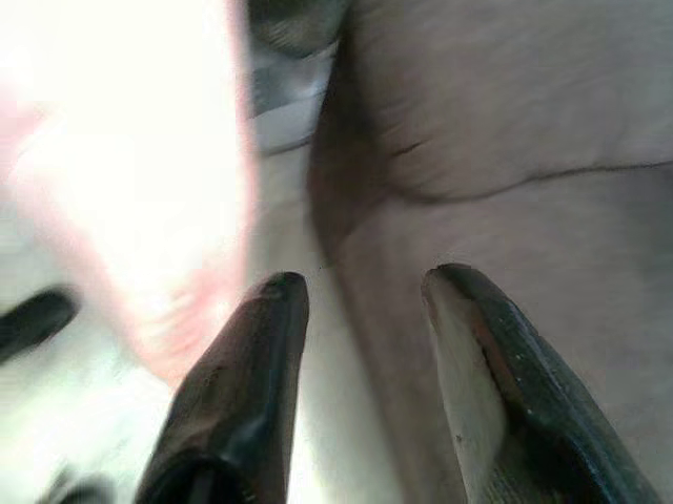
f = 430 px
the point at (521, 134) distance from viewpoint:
36.6 cm
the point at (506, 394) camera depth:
6.1 cm
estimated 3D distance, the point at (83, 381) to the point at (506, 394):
72.5 cm
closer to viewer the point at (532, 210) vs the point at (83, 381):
The point at (532, 210)
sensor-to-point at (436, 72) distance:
32.9 cm
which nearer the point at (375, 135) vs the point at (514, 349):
The point at (514, 349)
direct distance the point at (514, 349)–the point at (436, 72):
30.7 cm
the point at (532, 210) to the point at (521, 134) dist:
9.2 cm
